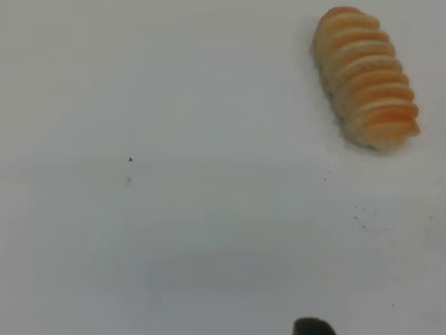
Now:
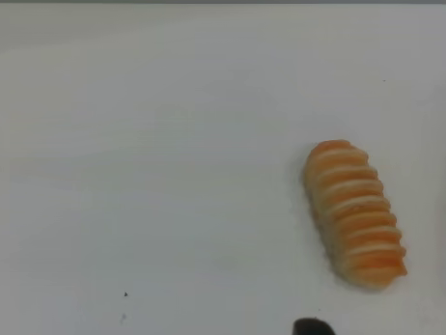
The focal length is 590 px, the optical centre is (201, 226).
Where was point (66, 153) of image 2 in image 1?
[67, 29]
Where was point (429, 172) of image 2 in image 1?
[441, 43]
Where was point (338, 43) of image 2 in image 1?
out of view
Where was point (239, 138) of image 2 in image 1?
[246, 14]
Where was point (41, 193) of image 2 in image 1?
[43, 67]
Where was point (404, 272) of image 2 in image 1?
[417, 131]
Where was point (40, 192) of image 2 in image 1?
[41, 66]
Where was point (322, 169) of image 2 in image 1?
[332, 33]
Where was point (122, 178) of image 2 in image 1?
[125, 52]
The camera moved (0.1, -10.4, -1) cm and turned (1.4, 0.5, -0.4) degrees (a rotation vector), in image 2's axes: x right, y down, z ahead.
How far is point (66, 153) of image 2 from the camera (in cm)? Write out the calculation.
Match in image 1: (67, 29)
Lens distortion: small
Corrected for the turn = (67, 29) rotated by (-1.4, -0.5, 0.4) degrees = (64, 44)
Shift in y = 44 - 153 = -109 px
Pixels from centre = 44 - 226 = -182 px
Depth = (focal length × move down - pixels from centre × move ahead) / shift = (590 × (-10.4) - (-182) × (-1)) / (-109) = (-6136 - 182) / (-109) = -6318 / (-109) = 58.0 cm
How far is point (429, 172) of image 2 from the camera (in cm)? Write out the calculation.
Match in image 1: (441, 43)
Lens distortion: small
Corrected for the turn = (441, 43) rotated by (-1.4, -0.5, 0.4) degrees = (435, 61)
Shift in y = 61 - 172 = -111 px
Pixels from centre = 61 - 226 = -165 px
Depth = (focal length × move down - pixels from centre × move ahead) / shift = (590 × (-10.4) - (-165) × (-1)) / (-111) = (-6136 - 165) / (-111) = -6301 / (-111) = 56.8 cm
